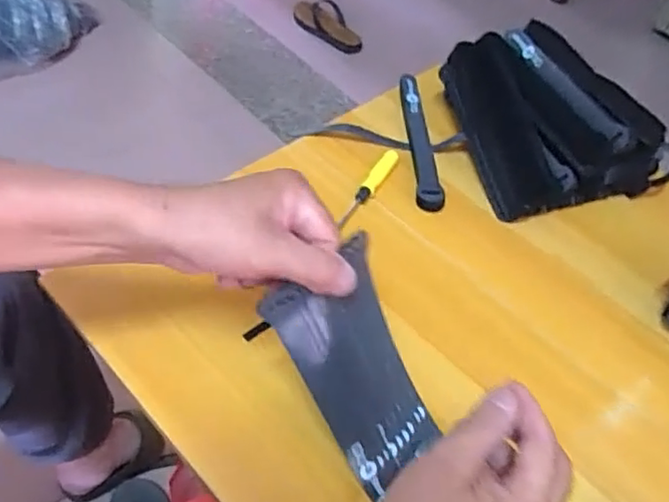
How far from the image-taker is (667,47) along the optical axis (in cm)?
183.4

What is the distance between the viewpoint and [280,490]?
16.58 inches

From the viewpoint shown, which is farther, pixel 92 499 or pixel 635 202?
pixel 92 499

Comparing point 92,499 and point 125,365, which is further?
point 92,499

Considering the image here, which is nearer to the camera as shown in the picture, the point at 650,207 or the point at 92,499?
the point at 650,207

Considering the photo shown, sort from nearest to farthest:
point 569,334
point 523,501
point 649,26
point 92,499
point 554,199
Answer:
1. point 523,501
2. point 569,334
3. point 554,199
4. point 92,499
5. point 649,26

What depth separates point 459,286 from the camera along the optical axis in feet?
1.881

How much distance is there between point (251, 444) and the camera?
1.442ft

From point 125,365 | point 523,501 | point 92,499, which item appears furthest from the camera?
point 92,499

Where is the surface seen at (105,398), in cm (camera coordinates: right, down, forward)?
(-29.4, 18.9, 75.2)

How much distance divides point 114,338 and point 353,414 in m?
0.203

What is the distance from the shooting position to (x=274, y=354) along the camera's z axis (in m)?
0.485

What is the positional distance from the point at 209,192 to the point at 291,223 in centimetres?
5.1

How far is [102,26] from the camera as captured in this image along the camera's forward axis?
1.609m

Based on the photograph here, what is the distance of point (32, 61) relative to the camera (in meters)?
1.426

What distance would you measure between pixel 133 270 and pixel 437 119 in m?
0.388

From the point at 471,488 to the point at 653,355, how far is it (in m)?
0.295

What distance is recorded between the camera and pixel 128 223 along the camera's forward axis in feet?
1.106

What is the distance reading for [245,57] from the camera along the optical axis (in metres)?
1.591

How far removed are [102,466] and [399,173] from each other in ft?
1.841

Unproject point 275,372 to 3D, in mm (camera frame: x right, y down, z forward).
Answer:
(-47, 97, 474)

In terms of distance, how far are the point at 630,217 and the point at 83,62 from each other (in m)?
1.346

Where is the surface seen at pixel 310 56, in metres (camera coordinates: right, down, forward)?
(-0.074, -0.588, 1.862)
